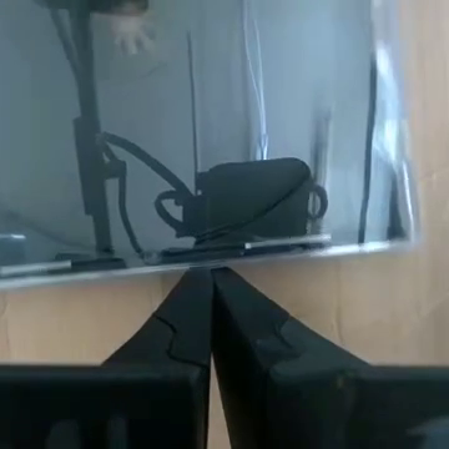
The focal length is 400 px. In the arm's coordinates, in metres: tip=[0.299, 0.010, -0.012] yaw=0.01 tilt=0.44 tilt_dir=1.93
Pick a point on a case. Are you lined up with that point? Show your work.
Case: pixel (162, 135)
Where the gripper would land: (207, 289)
Error right in the image ~ -0.012 m
Error up in the image ~ 0.041 m
Image right, in the arm's axes = (cos(yaw), sin(yaw)) = (cos(0.01), sin(0.01)) = (1.000, 0.010)
Image up, in the arm's axes = (-sin(yaw), cos(yaw)) = (-0.010, 1.000)
Move = error right * image right + error up * image up = -0.012 * (1.000, 0.010) + 0.041 * (-0.010, 1.000) = (-0.012, 0.041) m
New position = tip + move = (0.299, 0.010) + (-0.012, 0.041) = (0.287, 0.051) m
Length of the move = sqrt((-0.012)**2 + 0.041**2) = 0.043 m
Lined up (within 0.02 m)? 0.043 >= 0.02, so no
